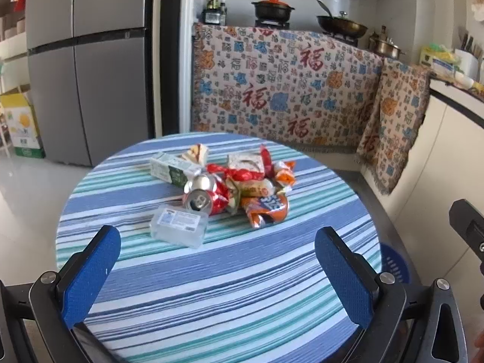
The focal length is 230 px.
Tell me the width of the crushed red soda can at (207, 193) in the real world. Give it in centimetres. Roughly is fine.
9 cm.

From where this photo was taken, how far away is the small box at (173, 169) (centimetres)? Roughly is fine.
49 cm.

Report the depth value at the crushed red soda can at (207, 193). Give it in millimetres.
410 mm.

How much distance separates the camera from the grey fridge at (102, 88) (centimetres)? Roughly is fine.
113 cm.

